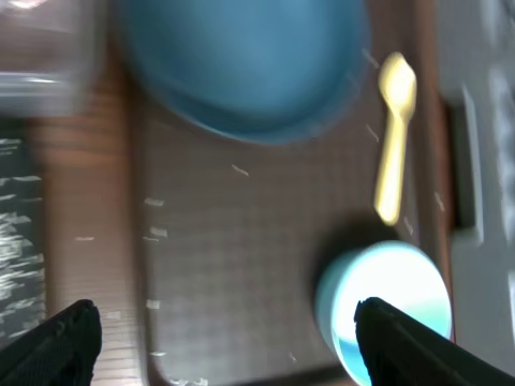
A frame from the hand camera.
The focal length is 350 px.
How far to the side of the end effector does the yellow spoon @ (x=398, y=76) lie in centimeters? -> 17.8 to the right
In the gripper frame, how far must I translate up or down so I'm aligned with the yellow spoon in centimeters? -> 2.4 up
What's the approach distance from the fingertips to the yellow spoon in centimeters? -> 30.3
